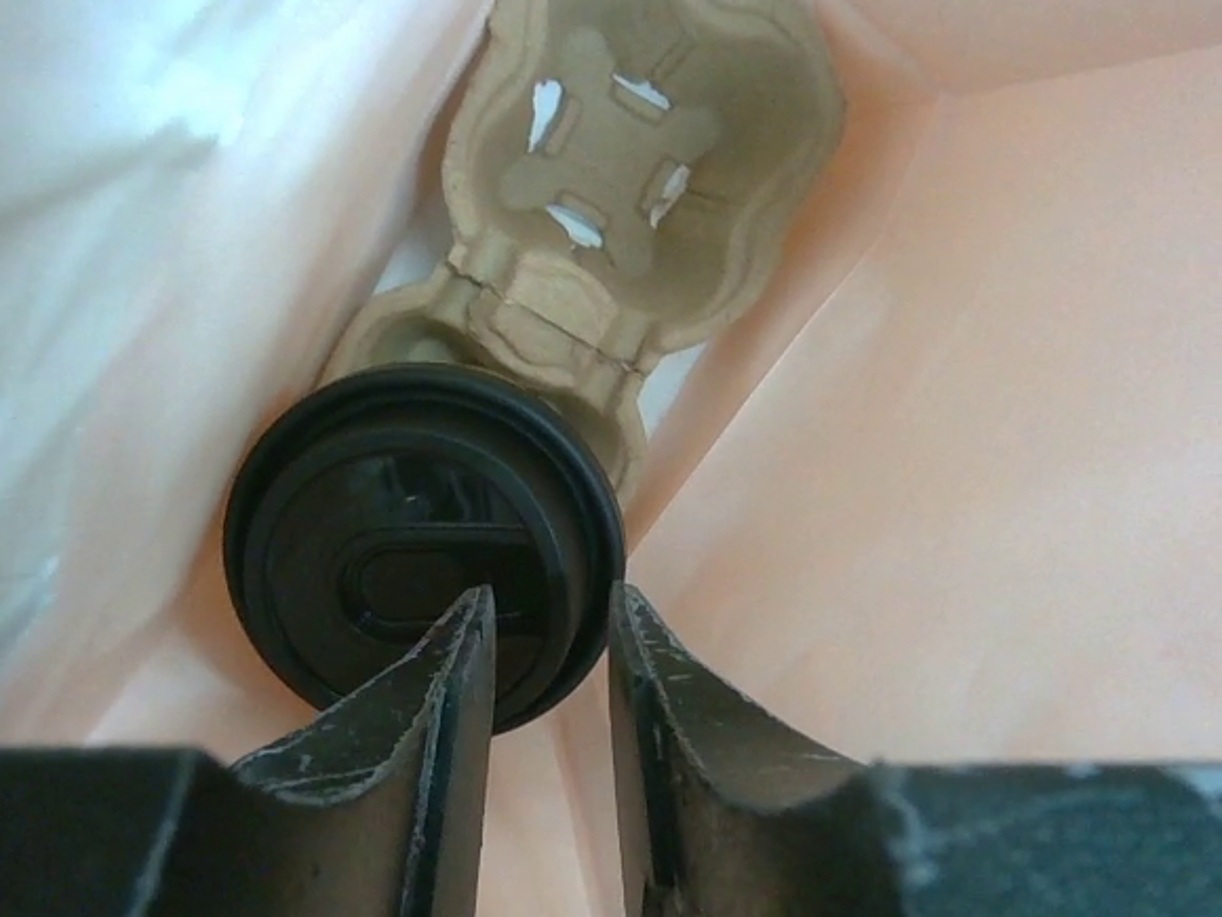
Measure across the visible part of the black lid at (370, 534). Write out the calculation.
True size ≈ 8.6 cm
Edge pixels: (229, 516), (621, 567)
Apparent size = sqrt((621 - 229)^2 + (567 - 516)^2) = 395 px
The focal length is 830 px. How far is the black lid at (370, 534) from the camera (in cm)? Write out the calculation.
Depth = focal length * true size / apparent size = 830 * 8.6 / 395 = 18.1 cm
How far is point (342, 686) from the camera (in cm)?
18.3
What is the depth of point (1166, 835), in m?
0.032
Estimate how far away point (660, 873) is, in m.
0.081
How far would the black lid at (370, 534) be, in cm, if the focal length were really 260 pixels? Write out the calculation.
Depth = focal length * true size / apparent size = 260 * 8.6 / 395 = 5.7 cm
